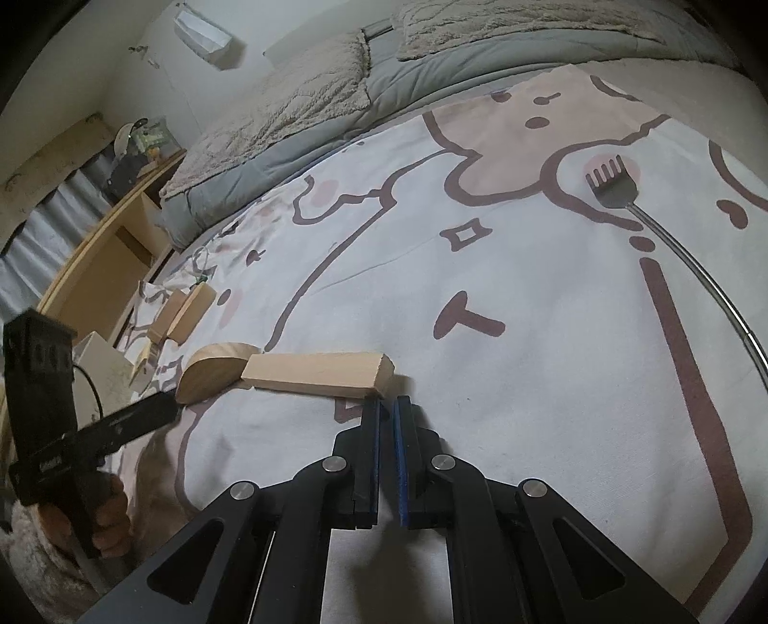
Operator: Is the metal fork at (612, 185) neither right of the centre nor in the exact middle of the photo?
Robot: No
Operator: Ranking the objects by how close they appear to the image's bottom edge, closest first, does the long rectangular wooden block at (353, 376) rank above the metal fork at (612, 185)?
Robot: Yes
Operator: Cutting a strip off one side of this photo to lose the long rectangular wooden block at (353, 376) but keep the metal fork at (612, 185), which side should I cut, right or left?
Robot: Left
